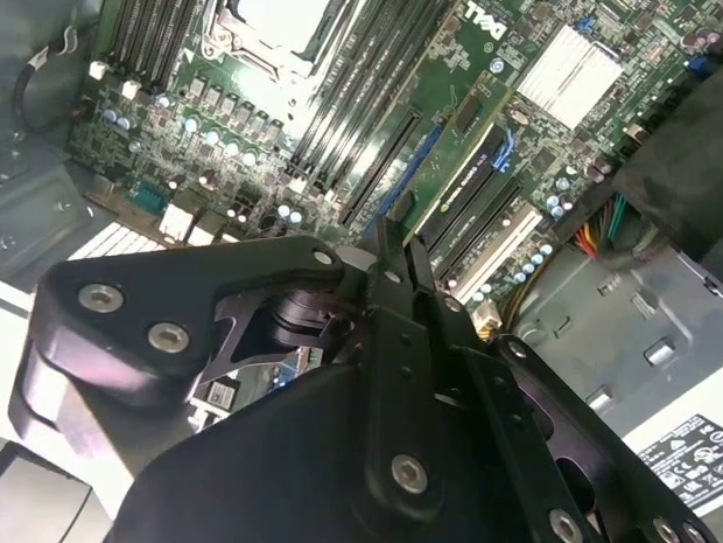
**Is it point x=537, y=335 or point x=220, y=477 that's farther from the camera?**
Probably point x=537, y=335.

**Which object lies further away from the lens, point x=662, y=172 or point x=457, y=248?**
Point x=457, y=248 lies farther out.

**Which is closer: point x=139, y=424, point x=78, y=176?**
Point x=139, y=424, I think.

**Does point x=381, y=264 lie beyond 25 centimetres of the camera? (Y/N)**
N

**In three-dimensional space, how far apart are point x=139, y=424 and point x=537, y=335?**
27.8 centimetres or so.

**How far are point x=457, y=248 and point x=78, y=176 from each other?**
Roughly 26.4 centimetres.

